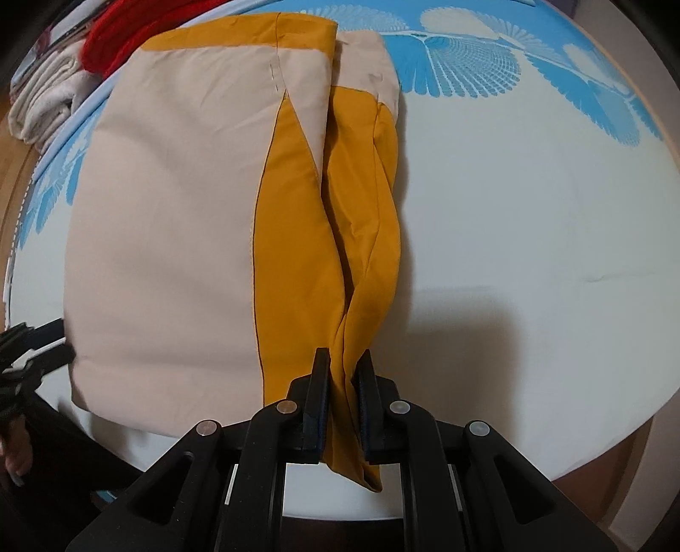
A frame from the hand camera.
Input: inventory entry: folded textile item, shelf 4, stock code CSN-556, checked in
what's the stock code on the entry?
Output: CSN-556
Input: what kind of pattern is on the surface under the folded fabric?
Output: leafy, feather-like shapes
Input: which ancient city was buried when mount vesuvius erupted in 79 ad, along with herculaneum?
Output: pompeii
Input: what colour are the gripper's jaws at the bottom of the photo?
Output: black
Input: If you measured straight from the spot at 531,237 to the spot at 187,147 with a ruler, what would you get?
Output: Approx. 24.8 centimeters
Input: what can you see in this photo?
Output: a two-tone piece of folded fabric, a covered surface, some bunched cloths, gripper jaws, part of a hand
